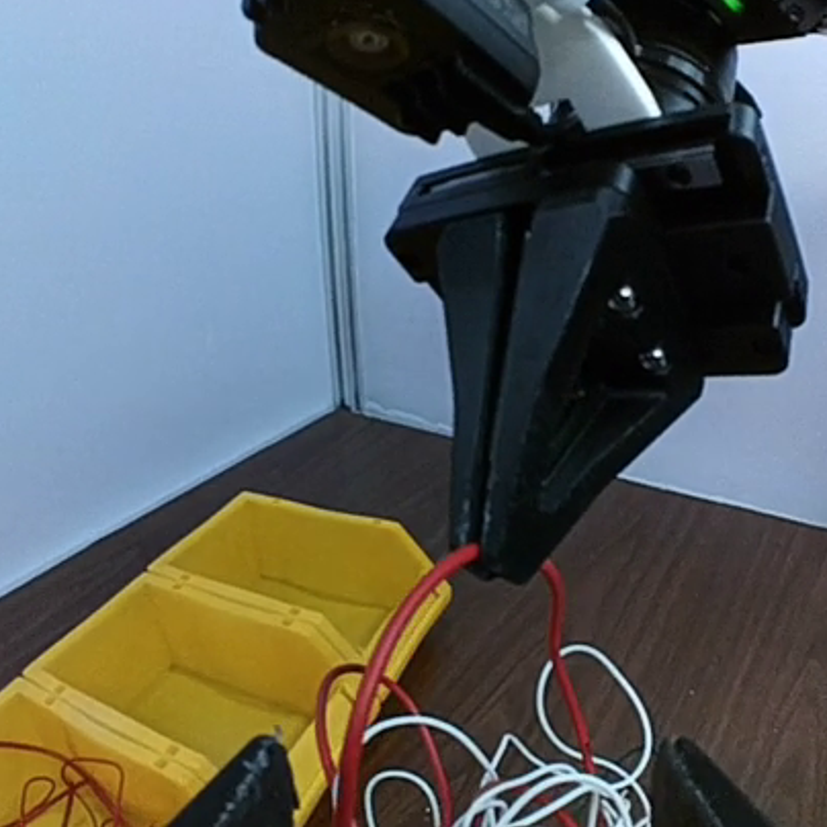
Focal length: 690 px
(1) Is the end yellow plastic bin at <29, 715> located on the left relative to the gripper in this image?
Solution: yep
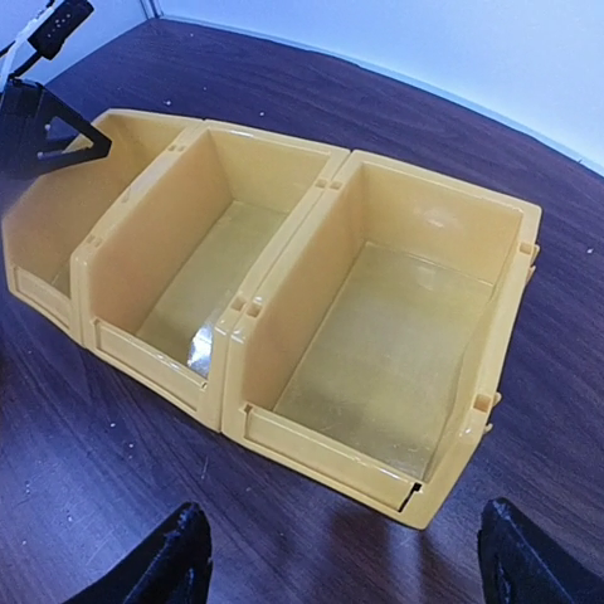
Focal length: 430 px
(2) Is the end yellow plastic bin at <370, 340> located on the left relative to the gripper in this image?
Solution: nope
